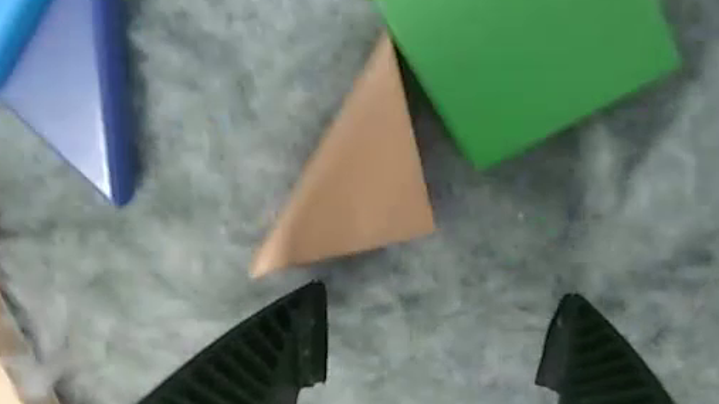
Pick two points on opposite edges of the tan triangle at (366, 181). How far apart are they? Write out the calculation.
True span: about 2.4 cm
Endpoints: (315, 152), (432, 220)
Span in the image = sqrt((432 - 315)^2 + (220 - 152)^2) = 135 px
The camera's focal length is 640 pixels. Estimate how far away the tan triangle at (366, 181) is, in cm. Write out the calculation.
Depth = focal length * true span / span in the image = 640 * 2.4 / 135 = 11.4 cm
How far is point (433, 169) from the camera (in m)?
0.116
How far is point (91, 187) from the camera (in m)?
0.119
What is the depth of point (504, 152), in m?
0.106
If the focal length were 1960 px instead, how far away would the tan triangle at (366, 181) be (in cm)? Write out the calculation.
Depth = focal length * true span / span in the image = 1960 * 2.4 / 135 = 34.8 cm
